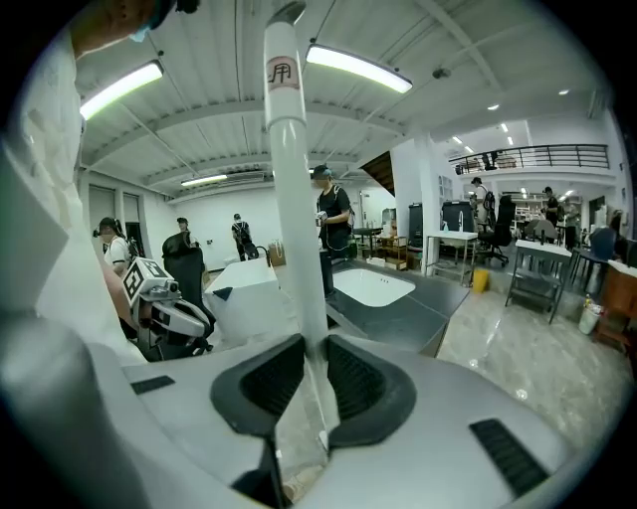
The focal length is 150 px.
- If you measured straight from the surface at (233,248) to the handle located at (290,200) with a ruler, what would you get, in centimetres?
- About 460.9 cm
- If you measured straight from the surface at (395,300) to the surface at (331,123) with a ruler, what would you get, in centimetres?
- About 296.2 cm
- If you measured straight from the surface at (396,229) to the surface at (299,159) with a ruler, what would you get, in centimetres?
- About 371.0 cm
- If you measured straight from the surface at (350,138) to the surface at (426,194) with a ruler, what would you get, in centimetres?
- About 189.2 cm
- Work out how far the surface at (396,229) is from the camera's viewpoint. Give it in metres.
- About 3.240 m
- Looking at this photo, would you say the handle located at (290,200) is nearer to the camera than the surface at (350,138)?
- Yes
